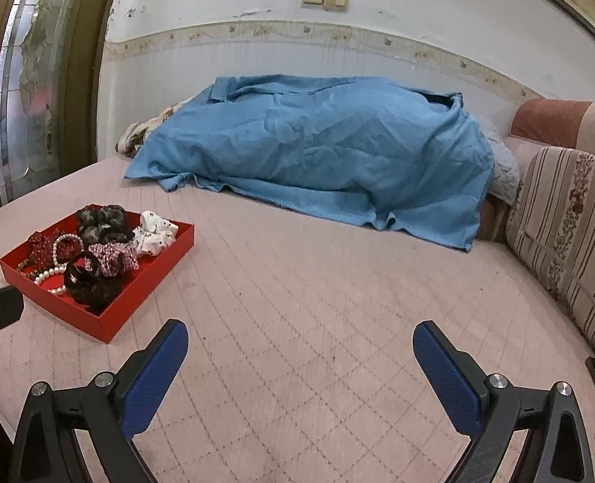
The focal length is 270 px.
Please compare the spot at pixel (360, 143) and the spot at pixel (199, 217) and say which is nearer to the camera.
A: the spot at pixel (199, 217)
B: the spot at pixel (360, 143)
A
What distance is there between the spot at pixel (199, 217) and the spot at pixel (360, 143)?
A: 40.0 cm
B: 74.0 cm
A
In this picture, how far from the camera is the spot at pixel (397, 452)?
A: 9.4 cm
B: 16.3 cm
B
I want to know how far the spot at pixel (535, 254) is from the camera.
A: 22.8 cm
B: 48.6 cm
B
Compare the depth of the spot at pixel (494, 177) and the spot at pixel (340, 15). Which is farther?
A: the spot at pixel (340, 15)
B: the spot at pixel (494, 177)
A
